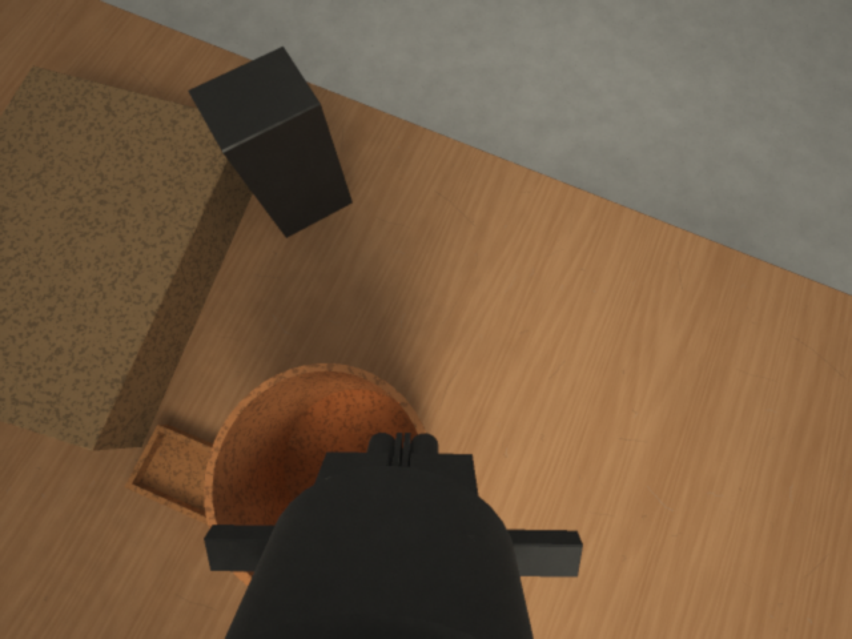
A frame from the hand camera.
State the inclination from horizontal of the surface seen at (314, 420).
0 deg
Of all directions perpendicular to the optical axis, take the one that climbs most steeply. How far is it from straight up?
76 deg
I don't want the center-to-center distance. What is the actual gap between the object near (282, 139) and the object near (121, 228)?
0.5 centimetres
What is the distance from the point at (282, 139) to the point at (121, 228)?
13.2 centimetres
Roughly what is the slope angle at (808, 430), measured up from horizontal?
0 deg
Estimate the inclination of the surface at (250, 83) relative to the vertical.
90 deg
